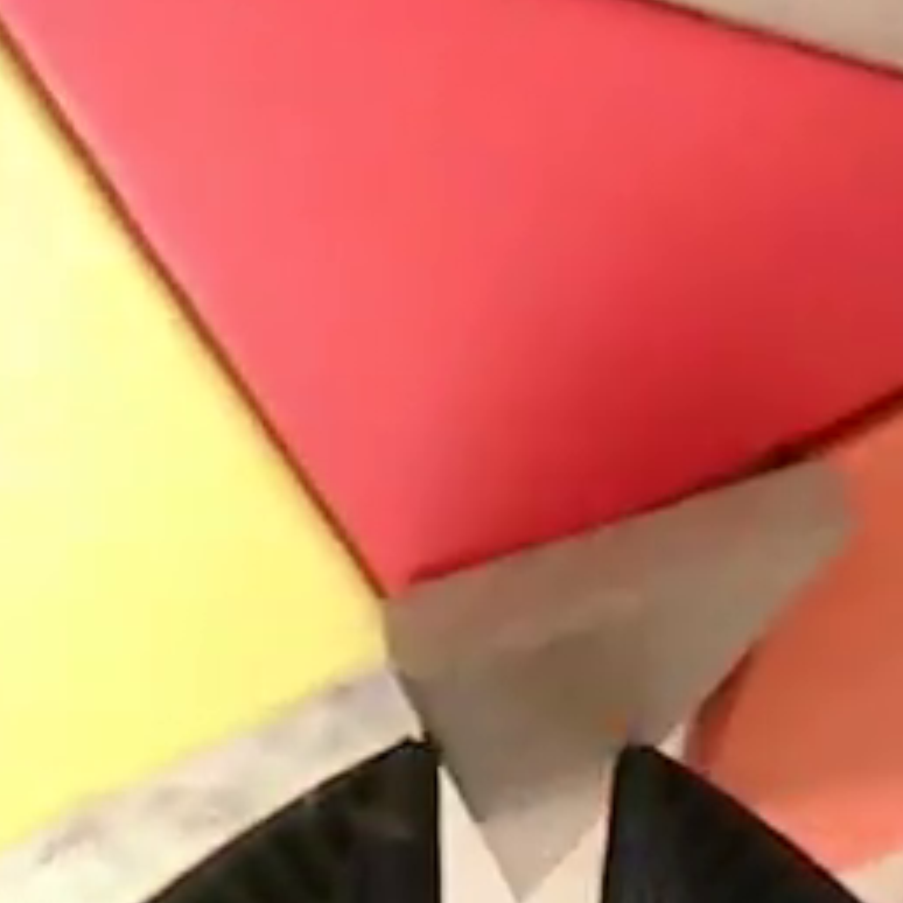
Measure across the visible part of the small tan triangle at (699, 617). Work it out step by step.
True size ≈ 3.4 cm
Opposite edges: (442, 756), (846, 539)
Size in the image = √((846 - 442)² + (756 - 539)²) = 459 px
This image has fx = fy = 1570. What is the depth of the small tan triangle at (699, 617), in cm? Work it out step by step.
Depth = focal length × true size / size in the image = 1570 × 3.4 / 459 = 11.6 cm
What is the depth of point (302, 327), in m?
0.111
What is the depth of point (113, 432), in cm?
11.5
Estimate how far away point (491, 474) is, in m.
0.116
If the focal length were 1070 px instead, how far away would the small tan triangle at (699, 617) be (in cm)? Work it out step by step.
Depth = focal length × true size / size in the image = 1070 × 3.4 / 459 = 7.9 cm
